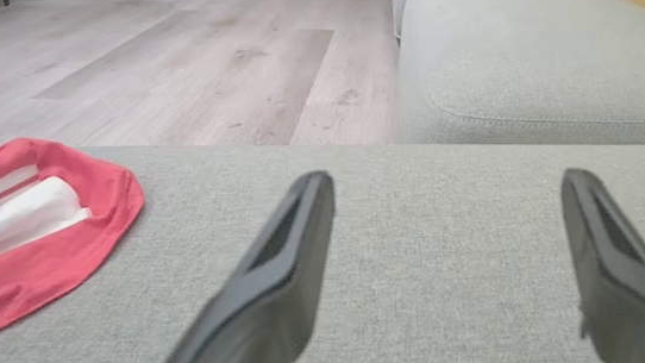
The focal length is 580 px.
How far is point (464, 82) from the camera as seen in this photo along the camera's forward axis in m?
0.70

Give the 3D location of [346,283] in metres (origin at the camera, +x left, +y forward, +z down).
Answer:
(-0.013, 0.307, 0.053)

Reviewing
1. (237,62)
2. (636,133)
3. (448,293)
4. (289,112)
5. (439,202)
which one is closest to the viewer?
(448,293)

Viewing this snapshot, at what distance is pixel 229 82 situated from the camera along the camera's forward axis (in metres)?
1.81

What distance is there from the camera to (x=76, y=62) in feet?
6.64

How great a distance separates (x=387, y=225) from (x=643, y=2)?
1325 millimetres

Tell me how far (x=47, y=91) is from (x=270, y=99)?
0.62 metres

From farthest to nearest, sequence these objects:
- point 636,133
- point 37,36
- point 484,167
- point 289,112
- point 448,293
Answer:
point 37,36 > point 289,112 > point 636,133 > point 484,167 > point 448,293

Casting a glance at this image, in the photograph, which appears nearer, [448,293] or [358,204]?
[448,293]

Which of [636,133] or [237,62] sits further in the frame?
[237,62]

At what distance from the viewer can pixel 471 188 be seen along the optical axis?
39.2 centimetres

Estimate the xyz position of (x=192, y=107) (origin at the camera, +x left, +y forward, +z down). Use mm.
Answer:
(335, 1628, -198)

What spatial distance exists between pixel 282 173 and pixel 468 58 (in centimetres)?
43.4

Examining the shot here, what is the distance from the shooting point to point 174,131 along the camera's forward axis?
147.9 cm

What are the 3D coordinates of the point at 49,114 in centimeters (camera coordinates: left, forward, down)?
(67.0, 160.0, -17.1)

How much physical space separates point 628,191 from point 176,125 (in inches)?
50.44

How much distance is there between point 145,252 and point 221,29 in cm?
220.3

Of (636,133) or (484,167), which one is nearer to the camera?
(484,167)

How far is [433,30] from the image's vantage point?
0.97m

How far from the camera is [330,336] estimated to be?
0.902ft

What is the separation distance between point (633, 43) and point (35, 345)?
83.6 centimetres

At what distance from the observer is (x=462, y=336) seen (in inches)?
10.49

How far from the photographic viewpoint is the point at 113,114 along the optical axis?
1.59 m
